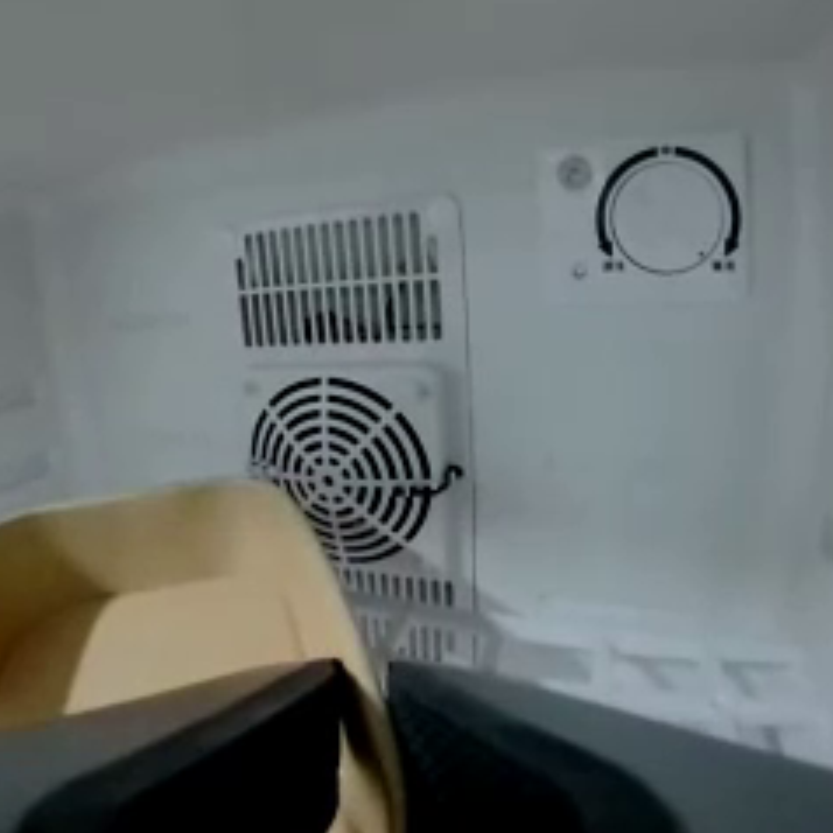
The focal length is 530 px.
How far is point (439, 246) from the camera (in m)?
0.184
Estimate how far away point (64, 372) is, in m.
0.268
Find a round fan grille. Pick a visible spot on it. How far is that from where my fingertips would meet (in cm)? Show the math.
Where the fingertips would meet: at (342, 656), depth ≈ 10.7 cm
Round fan grille: at (351, 456), depth ≈ 21.0 cm
Forward = object depth − fingertip depth = 21.0 − 10.7 = 10.3 cm
Right of the fingertips ≈ -0.2 cm
Down from the fingertips ≈ -3.3 cm
Distance = √(forward² + right² + down²) = √(10.3² + (-0.2)² + (-3.3)²) = 10.8 cm
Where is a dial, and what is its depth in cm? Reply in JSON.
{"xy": [670, 211], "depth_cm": 15.1}
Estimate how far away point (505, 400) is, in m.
0.189
